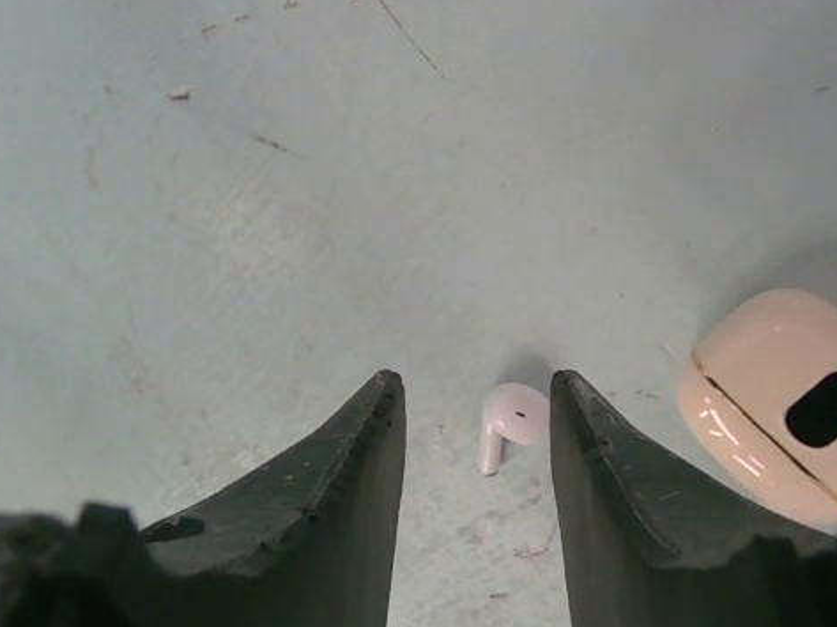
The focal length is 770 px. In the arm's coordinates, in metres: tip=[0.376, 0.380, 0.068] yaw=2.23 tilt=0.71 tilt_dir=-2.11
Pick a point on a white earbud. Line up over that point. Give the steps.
White earbud: pixel (515, 413)
Going straight down, the gripper lands at: (541, 310)
Offset right in the image ≈ -0.005 m
Offset up in the image ≈ -0.028 m
Image right, in the arm's axes = (cos(yaw), sin(yaw)) = (cos(2.23), sin(2.23)) = (-0.612, 0.790)
Image up, in the arm's axes = (-sin(yaw), cos(yaw)) = (-0.790, -0.612)
Move = offset right × image right + offset up × image up = -0.005 × (-0.612, 0.790) + (-0.028) × (-0.790, -0.612) = (0.025, 0.013) m
New position = tip + move = (0.376, 0.380) + (0.025, 0.013) = (0.401, 0.393) m
Distance to move = √(0.025² + 0.013²) = 0.028 m
Lined up already (within 0.02 m)? 0.028 ≥ 0.02, so no
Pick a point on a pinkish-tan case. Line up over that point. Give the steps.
Pinkish-tan case: pixel (806, 410)
Going straight down, the gripper lands at: (541, 310)
Offset right in the image ≈ 0.065 m
Offset up in the image ≈ -0.012 m
Image right, in the arm's axes = (cos(yaw), sin(yaw)) = (cos(2.23), sin(2.23)) = (-0.612, 0.790)
Image up, in the arm's axes = (-sin(yaw), cos(yaw)) = (-0.790, -0.612)
Move = offset right × image right + offset up × image up = 0.065 × (-0.612, 0.790) + (-0.012) × (-0.790, -0.612) = (-0.030, 0.059) m
New position = tip + move = (0.376, 0.380) + (-0.030, 0.059) = (0.346, 0.439) m
Distance to move = √((-0.030)² + 0.059²) = 0.066 m
Lined up already (within 0.02 m)? 0.066 ≥ 0.02, so no
